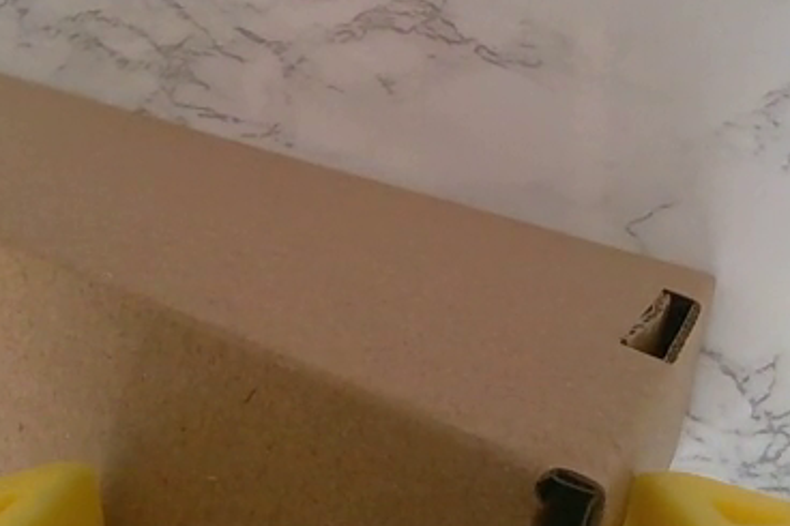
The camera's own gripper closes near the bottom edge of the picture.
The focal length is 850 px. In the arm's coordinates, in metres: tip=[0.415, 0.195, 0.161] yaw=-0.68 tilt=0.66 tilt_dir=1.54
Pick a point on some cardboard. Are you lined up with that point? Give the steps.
Cardboard: at (368, 406)
Where the gripper would land, going straight down: (365, 509)
Offset right in the image: about 0.006 m
Offset up in the image: about 0.013 m
Image right, in the arm's axes = (cos(yaw), sin(yaw)) = (cos(-0.68), sin(-0.68)) = (0.778, -0.629)
Image up, in the arm's axes = (-sin(yaw), cos(yaw)) = (0.629, 0.778)
Move = offset right * image right + offset up * image up = 0.006 * (0.778, -0.629) + 0.013 * (0.629, 0.778) = (0.013, 0.006) m
New position = tip + move = (0.415, 0.195) + (0.013, 0.006) = (0.428, 0.201) m
Length of the move = sqrt(0.013^2 + 0.006^2) = 0.014 m
Lined up (within 0.02 m)? 0.014 < 0.02, so yes
